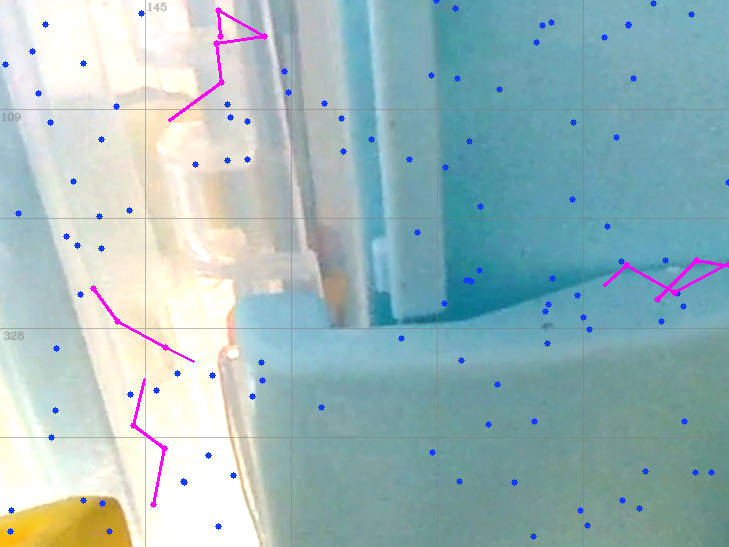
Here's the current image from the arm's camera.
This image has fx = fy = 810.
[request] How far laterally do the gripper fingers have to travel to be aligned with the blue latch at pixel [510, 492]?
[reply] Estimate: 0.5 cm to the right.
